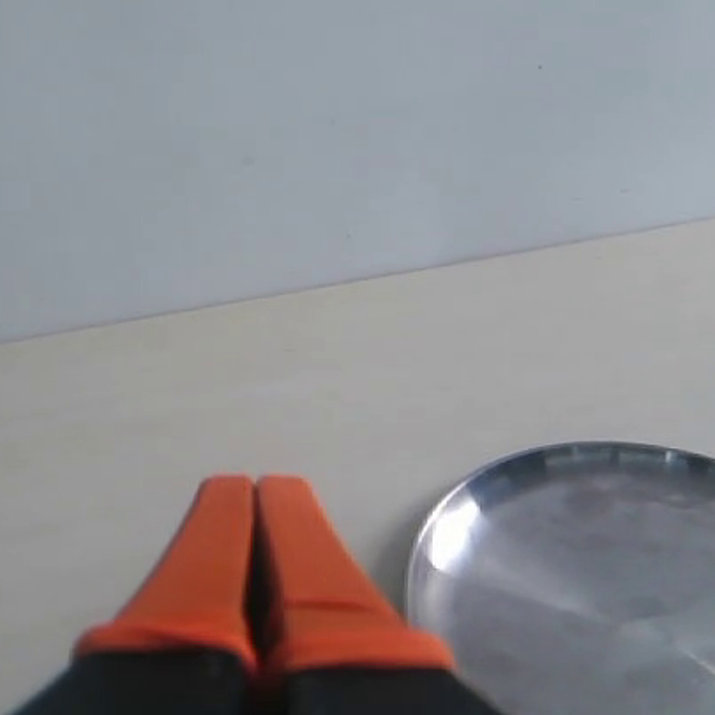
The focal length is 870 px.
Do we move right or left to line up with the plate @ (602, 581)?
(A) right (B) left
A
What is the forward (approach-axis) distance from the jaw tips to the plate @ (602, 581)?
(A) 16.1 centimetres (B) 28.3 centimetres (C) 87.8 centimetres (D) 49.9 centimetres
B
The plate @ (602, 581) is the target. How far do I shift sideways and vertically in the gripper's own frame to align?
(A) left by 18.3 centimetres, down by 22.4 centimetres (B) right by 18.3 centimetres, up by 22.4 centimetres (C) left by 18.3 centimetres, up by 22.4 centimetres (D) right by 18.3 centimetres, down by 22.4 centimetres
D
